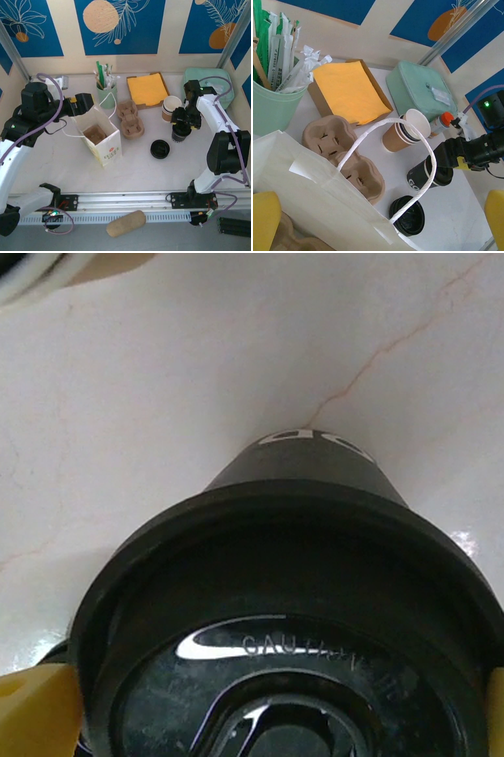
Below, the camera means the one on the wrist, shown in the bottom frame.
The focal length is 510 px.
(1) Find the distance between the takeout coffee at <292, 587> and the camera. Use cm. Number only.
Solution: 7.2
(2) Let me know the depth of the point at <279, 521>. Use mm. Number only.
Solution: 82
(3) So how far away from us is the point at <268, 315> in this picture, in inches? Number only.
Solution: 6.9
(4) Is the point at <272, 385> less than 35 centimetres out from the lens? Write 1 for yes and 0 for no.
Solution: 1
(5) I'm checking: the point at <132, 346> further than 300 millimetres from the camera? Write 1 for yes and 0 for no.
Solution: 0
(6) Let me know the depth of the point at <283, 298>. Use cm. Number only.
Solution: 17.3
